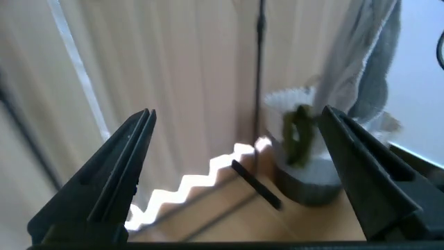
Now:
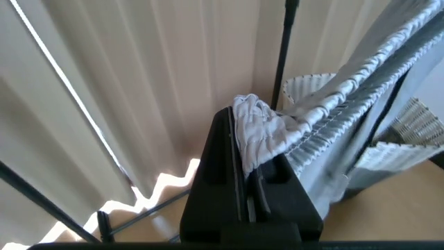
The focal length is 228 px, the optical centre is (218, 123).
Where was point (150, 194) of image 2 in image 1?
[145, 209]
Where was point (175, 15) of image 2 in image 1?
[174, 40]
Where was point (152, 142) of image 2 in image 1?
[152, 152]
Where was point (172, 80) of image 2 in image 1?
[170, 95]
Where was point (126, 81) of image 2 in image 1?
[133, 93]
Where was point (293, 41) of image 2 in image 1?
[268, 65]
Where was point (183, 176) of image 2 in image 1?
[179, 191]
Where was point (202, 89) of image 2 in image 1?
[195, 102]
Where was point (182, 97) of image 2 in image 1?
[179, 110]
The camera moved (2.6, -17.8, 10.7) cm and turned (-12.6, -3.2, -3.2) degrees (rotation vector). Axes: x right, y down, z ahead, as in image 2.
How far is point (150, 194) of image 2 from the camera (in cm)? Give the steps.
Match in image 1: (145, 209)
Lens distortion: small
With the camera's turn undone = (145, 209) rotated by (12.6, 3.2, 3.2) degrees = (159, 151)
Shift in y = 151 - 194 = -43 px
Pixels from centre = 151 - 123 = 28 px
Depth = (focal length * move down - pixels from centre * move ahead) / shift = (228 * (-17.8) - 28 * 10.7) / (-43) = (-4058.4 - 299.6) / (-43) = -4358 / (-43) = 101.3 cm
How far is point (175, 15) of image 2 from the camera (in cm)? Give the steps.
Match in image 1: (174, 40)
Lens distortion: small
With the camera's turn undone = (174, 40) rotated by (12.6, 3.2, 3.2) degrees = (189, -24)
Shift in y = -24 - 15 = -39 px
Pixels from centre = -24 - 123 = -147 px
Depth = (focal length * move down - pixels from centre * move ahead) / shift = (228 * (-17.8) - (-147) * 10.7) / (-39) = (-4058.4 - (-1572.9)) / (-39) = -2485.5 / (-39) = 63.7 cm
